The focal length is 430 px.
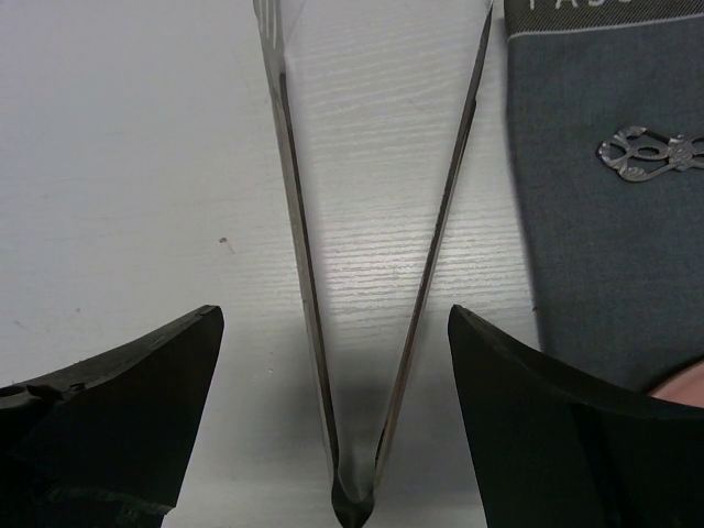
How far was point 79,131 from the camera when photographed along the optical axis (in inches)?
9.28

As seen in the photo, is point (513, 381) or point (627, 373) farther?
point (627, 373)

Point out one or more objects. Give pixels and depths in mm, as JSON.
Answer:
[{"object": "fork", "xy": [649, 152], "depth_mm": 187}]

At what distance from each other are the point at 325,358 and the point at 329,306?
0.080 ft

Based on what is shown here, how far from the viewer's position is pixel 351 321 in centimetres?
20.4

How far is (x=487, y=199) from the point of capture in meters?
0.199

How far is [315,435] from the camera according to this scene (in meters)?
0.202

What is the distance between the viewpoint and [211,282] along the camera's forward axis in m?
0.216

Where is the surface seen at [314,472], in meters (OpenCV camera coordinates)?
(-0.018, 0.094, 0.201)

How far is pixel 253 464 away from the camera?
20.5 centimetres

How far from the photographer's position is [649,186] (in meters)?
0.186

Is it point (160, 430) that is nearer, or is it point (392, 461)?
point (160, 430)

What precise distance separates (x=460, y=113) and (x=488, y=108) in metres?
0.013

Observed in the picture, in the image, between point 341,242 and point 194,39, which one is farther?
point 194,39

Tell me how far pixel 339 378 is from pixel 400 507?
6.4 cm

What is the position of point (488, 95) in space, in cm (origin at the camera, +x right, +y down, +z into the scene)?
(6.5, -8.3, 20.3)

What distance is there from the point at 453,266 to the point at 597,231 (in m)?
0.064

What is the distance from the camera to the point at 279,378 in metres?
0.207
